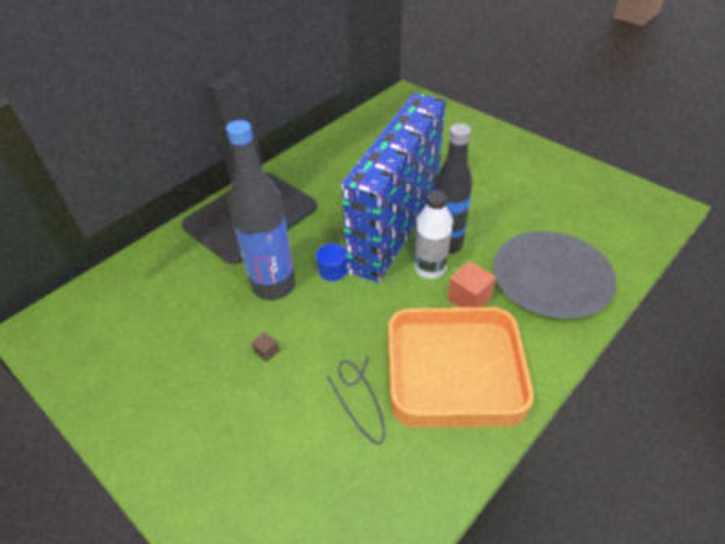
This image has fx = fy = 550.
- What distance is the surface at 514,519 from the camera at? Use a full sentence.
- From where the picture was taken, the surface at 514,519 is about 1360 millimeters away.
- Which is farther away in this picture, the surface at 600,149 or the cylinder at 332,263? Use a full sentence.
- Of the pair the surface at 600,149 and the cylinder at 332,263, the one farther out is the surface at 600,149.
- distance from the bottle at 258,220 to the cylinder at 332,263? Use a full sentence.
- From the bottle at 258,220 to the cylinder at 332,263 it is 169 millimeters.
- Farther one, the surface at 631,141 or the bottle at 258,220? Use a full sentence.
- Of the surface at 631,141 and the bottle at 258,220, the one sitting further away is the surface at 631,141.
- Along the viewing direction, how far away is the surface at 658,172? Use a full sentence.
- The scene depth at the surface at 658,172 is 2310 millimeters.
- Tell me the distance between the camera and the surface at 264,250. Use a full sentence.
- From the lens, the surface at 264,250 is about 826 millimeters away.
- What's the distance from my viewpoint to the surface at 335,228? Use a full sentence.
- The surface at 335,228 lies at roughly 1028 millimeters from the camera.
